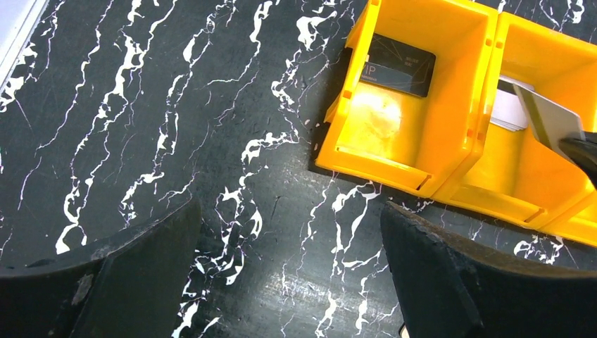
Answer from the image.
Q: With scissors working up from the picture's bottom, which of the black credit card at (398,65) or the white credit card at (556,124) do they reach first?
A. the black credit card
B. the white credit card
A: B. the white credit card
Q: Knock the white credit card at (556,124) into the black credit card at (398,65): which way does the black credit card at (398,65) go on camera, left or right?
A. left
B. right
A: A. left
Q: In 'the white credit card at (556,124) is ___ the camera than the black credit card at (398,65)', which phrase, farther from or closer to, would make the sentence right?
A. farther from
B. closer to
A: B. closer to
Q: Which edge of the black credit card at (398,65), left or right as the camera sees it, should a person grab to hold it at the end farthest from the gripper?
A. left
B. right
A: B. right
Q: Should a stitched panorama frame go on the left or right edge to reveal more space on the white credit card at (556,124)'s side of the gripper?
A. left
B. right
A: B. right
